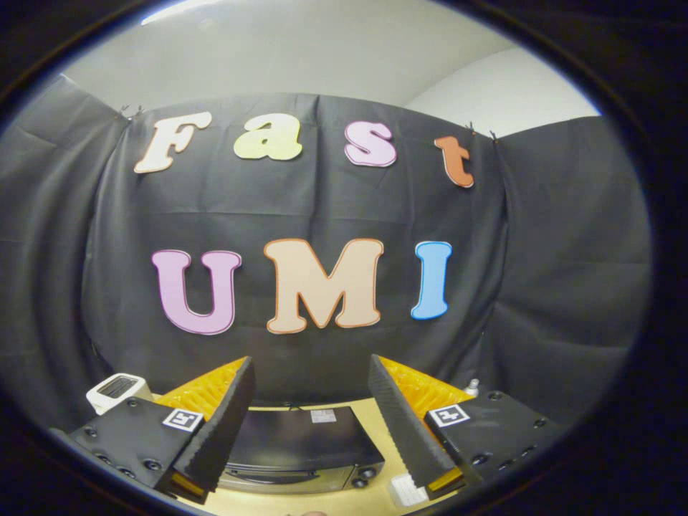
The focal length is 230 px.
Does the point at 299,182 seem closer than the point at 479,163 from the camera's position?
Yes

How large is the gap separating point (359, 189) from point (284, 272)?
381 millimetres

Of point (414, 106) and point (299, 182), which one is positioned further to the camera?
point (414, 106)

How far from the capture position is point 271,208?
64.3 centimetres

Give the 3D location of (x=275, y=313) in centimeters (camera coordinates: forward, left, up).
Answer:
(61.3, 18.7, -17.6)

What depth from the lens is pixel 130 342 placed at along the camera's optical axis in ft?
1.573

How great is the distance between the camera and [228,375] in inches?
4.03

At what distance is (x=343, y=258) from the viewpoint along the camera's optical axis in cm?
67.2

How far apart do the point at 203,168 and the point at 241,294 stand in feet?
1.585

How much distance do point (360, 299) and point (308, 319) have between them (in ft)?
0.547

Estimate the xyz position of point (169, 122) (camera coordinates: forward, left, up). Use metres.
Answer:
(0.585, 0.669, 0.649)

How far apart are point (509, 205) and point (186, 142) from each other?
139.5 centimetres

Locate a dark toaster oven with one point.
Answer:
(299, 444)

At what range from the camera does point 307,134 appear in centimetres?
70.1

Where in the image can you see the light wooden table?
(378,494)

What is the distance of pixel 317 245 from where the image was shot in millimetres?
659

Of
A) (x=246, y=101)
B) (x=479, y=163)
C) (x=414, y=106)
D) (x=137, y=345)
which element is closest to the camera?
(x=137, y=345)

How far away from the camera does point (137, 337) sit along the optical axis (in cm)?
49.3

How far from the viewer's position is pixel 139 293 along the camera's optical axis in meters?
0.516
